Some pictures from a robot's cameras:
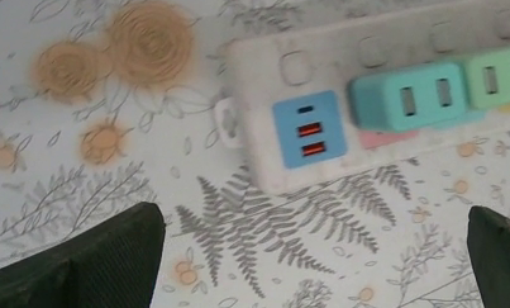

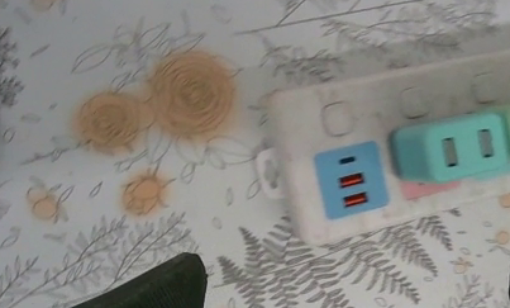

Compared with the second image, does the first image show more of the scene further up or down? down
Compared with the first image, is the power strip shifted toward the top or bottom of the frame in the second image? bottom
